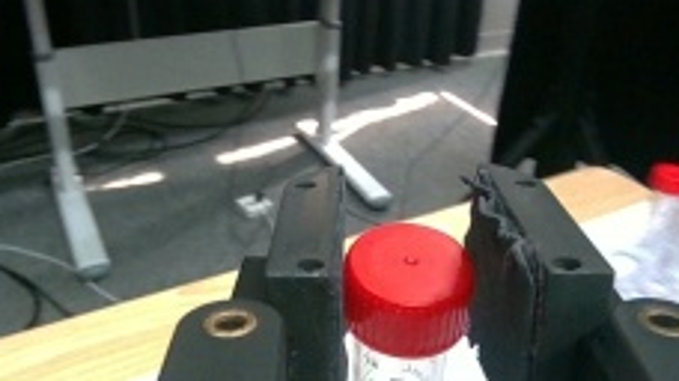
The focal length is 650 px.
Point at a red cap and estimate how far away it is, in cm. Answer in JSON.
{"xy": [403, 290], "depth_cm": 8.8}
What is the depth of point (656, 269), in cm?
40.4
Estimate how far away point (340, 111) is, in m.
2.255
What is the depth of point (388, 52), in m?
2.543
